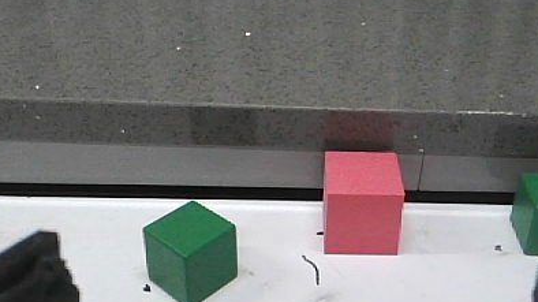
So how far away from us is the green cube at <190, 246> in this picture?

46.0 cm

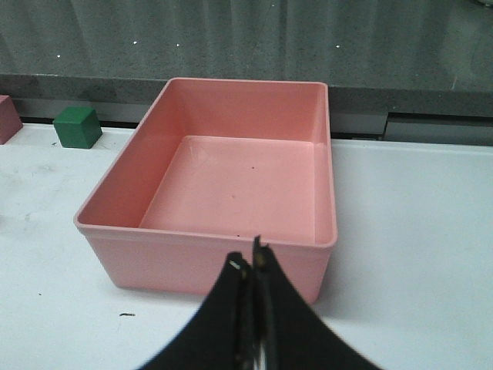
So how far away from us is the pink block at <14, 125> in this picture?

65.8 cm

